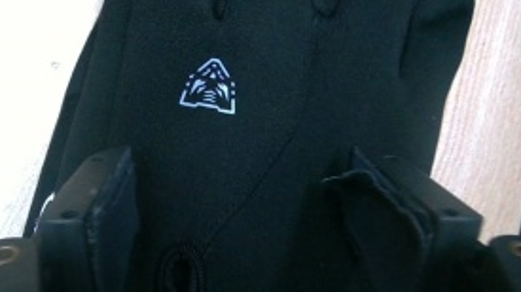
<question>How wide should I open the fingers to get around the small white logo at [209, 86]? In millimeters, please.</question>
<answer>11 mm.</answer>
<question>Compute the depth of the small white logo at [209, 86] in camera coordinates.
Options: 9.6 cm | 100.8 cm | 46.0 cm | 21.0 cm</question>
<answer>9.6 cm</answer>
